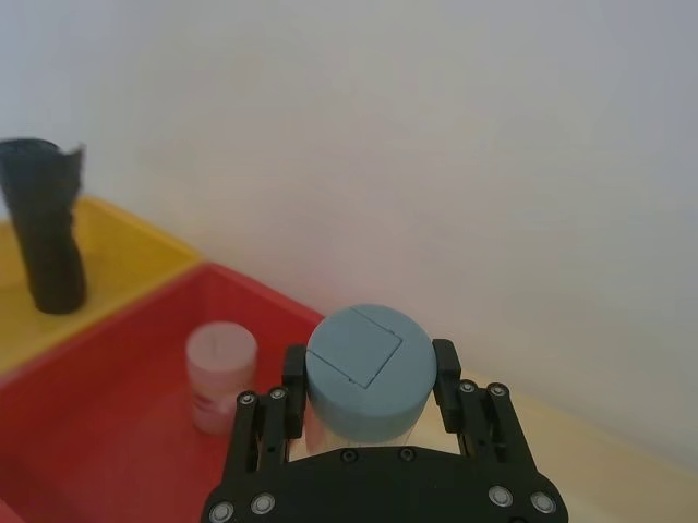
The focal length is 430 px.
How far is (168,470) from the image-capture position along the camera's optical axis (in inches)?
12.38

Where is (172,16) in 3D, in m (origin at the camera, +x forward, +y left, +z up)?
(0.416, 0.173, 0.239)

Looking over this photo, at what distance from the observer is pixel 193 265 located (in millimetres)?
412

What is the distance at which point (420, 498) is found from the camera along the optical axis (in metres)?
0.098

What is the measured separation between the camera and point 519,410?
35.2cm

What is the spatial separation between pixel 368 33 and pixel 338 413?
30.7 centimetres

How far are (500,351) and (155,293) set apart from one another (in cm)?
31.9

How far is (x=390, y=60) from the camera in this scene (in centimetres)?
34.5

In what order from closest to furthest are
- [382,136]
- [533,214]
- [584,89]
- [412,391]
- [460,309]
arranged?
1. [412,391]
2. [584,89]
3. [533,214]
4. [382,136]
5. [460,309]

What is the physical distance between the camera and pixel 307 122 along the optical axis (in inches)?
15.72

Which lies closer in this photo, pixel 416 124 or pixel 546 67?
pixel 546 67

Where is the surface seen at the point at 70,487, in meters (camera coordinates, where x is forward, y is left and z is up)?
(0.291, 0.191, -0.155)

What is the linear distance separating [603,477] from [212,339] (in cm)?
32.9

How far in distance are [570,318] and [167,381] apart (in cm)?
35.5

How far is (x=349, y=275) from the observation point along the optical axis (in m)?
0.450

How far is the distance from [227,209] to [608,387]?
41.9cm

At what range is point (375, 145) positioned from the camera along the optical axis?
380 mm

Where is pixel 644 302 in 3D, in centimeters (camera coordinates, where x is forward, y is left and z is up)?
(33.8, -23.3, -3.3)

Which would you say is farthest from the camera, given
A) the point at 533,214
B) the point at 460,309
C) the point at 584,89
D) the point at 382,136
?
the point at 460,309

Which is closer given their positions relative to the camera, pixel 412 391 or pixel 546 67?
pixel 412 391

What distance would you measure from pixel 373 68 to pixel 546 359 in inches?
11.78

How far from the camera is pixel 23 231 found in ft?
1.181

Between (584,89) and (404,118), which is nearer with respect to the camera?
(584,89)
